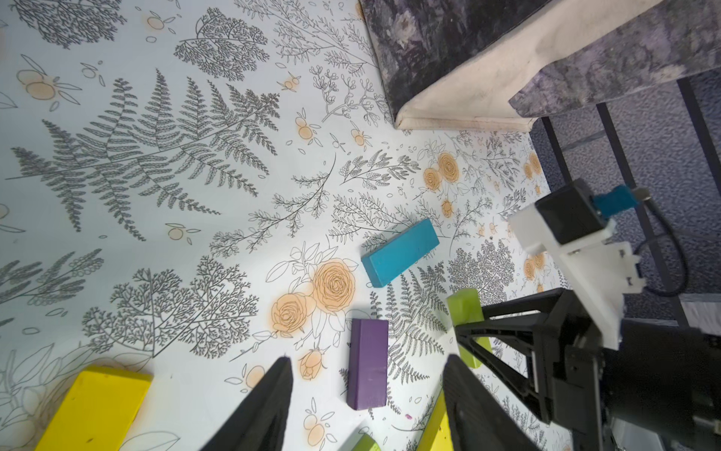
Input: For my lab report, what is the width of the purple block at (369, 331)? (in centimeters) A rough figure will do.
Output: approximately 3 centimeters
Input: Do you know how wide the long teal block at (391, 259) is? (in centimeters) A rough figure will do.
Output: approximately 3 centimeters
